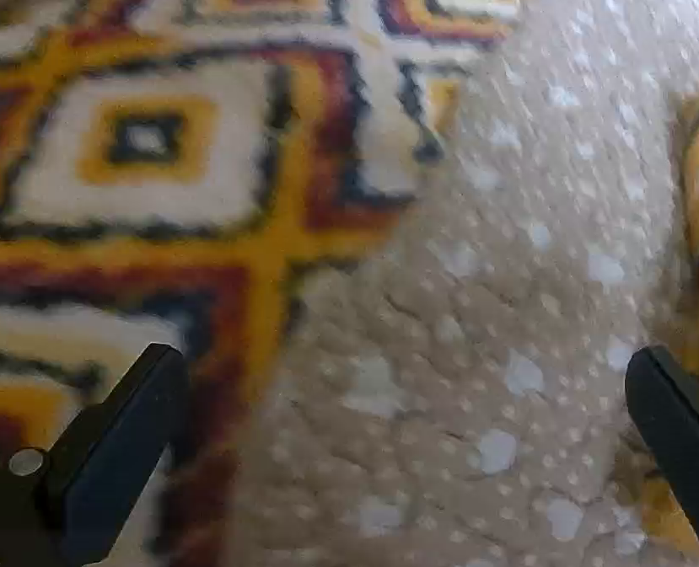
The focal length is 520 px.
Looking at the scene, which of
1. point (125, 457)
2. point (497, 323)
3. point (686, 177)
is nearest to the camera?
point (125, 457)

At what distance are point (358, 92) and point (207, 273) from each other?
10.1cm

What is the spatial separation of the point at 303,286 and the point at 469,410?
0.062 meters

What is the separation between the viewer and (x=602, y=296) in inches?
6.75

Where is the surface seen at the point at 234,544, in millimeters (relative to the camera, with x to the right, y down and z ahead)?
(-29, 66, 116)

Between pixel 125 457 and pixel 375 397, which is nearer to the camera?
pixel 125 457

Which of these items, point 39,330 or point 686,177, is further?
point 686,177

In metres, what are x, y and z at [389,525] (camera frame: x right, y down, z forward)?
(0.009, 0.063, 0.123)

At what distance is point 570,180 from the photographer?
196 mm

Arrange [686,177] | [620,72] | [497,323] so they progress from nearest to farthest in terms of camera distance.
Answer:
[497,323] < [686,177] < [620,72]

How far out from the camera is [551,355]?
157mm

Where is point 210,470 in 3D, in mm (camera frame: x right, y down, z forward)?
(-37, 50, 127)

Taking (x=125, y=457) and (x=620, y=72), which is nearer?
(x=125, y=457)

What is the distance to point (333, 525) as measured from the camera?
4.77 inches

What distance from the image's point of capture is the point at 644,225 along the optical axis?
0.638ft

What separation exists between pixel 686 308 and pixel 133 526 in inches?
8.12

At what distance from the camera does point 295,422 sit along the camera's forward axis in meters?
0.134

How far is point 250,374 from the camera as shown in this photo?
0.468ft

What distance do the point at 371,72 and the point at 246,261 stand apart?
0.354ft

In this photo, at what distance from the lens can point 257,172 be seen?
0.174 metres

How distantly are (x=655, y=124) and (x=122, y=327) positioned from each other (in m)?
0.271

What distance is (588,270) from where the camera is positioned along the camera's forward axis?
0.176m

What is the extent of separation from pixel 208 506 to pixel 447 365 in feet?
0.256
